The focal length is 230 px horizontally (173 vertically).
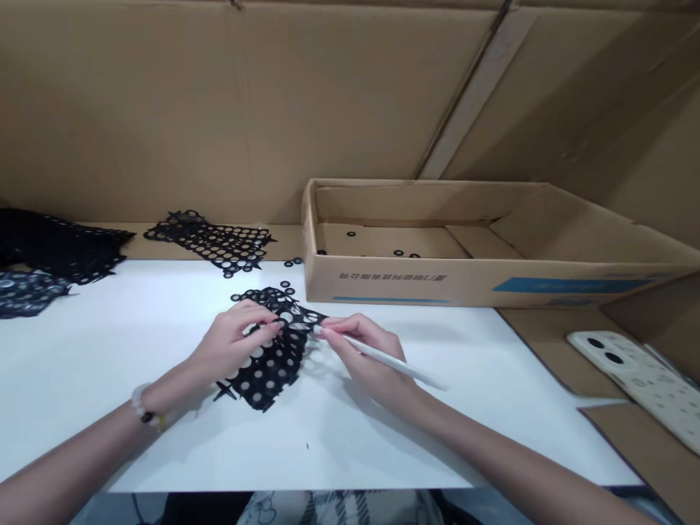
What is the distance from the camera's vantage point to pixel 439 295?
1.301 feet

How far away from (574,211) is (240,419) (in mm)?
663

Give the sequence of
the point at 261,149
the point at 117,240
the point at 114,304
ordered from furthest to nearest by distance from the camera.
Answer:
the point at 261,149 → the point at 117,240 → the point at 114,304

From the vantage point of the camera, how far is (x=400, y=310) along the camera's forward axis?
1.405 feet

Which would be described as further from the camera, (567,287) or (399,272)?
(567,287)

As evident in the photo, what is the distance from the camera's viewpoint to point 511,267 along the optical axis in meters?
0.354

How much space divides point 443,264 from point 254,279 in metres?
0.312

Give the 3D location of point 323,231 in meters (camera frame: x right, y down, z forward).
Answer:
(-0.066, -0.097, 0.542)

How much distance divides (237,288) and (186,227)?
0.280m

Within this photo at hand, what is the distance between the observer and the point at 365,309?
16.24 inches

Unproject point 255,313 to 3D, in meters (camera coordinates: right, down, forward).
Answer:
(-0.105, 0.076, 0.237)

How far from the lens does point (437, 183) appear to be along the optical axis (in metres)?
0.535

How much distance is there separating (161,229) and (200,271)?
19.6 cm

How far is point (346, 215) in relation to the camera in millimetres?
554

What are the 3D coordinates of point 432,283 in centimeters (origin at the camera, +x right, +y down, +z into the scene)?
(11.0, 3.9, 36.0)

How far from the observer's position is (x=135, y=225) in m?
0.462

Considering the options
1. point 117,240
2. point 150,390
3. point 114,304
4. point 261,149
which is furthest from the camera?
point 261,149

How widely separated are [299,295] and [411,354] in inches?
8.17

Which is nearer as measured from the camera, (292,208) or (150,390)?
(150,390)

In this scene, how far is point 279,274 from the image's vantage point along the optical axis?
0.437 metres

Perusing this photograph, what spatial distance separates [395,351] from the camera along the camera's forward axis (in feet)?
0.769

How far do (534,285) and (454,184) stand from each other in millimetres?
310
